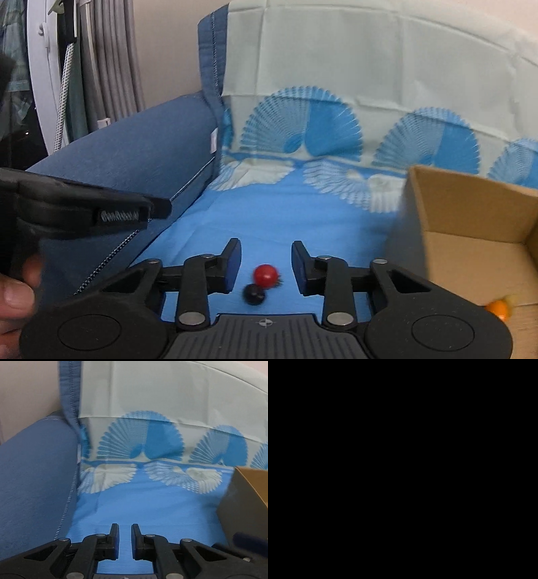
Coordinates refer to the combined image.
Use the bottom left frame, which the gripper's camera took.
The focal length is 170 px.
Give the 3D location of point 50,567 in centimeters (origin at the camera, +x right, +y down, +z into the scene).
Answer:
(-3.6, 4.2, 5.8)

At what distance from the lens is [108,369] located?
1.458 ft

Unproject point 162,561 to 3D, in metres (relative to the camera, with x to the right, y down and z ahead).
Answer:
(0.014, 0.042, 0.070)

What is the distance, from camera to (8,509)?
16.5 centimetres

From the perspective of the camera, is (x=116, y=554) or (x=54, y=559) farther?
(x=116, y=554)

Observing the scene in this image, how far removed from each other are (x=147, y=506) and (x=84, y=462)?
0.25m

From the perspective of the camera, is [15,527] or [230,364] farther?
[230,364]

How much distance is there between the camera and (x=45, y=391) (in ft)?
1.96

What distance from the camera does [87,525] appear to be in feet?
1.10

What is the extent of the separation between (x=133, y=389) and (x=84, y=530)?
40.6 centimetres

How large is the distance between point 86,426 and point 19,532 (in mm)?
381

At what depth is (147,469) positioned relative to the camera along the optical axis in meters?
0.54

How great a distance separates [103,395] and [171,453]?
0.28 metres

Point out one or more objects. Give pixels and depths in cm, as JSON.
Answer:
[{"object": "box", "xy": [244, 507], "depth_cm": 28.6}, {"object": "pale fan-patterned cover", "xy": [176, 403], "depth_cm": 49.3}, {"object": "dark blue sofa armrest", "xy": [5, 494], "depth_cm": 17.7}]

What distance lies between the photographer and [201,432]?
523 mm

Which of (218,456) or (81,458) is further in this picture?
(218,456)

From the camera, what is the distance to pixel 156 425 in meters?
0.51

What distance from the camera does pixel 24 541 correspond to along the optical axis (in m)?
0.16
